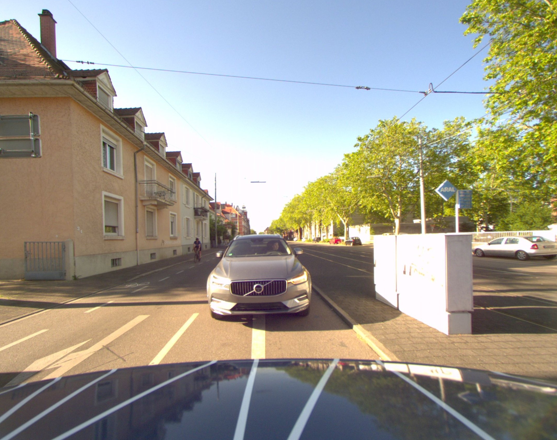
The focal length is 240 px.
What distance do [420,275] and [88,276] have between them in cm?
1155

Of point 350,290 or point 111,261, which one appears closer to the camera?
point 350,290

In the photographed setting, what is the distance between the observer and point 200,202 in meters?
28.8

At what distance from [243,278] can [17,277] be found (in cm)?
1048

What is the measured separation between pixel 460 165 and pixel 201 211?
90.1ft

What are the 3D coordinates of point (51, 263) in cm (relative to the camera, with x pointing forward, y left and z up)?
(828, 889, -169)

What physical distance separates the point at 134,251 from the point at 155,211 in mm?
3974

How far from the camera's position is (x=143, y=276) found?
33.5 ft

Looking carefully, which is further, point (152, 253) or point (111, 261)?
point (152, 253)

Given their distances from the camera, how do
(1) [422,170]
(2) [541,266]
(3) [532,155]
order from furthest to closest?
(1) [422,170] → (3) [532,155] → (2) [541,266]

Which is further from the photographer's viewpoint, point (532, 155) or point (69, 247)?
point (532, 155)

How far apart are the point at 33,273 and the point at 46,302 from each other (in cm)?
370

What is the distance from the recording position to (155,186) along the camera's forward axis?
16263 mm

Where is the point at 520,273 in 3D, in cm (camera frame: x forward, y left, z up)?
(965, -895, -206)

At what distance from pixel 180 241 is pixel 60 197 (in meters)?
12.8

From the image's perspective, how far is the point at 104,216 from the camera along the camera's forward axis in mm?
10726

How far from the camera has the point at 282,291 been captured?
12.3 ft

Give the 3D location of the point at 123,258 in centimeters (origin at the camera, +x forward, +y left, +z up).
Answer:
(1165, 828, -204)

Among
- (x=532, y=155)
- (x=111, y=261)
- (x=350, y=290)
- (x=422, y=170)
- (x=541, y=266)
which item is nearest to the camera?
(x=350, y=290)

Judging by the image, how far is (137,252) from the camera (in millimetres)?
13065

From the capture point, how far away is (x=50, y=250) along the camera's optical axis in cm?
837

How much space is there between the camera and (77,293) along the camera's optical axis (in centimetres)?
696

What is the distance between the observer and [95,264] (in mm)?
9541
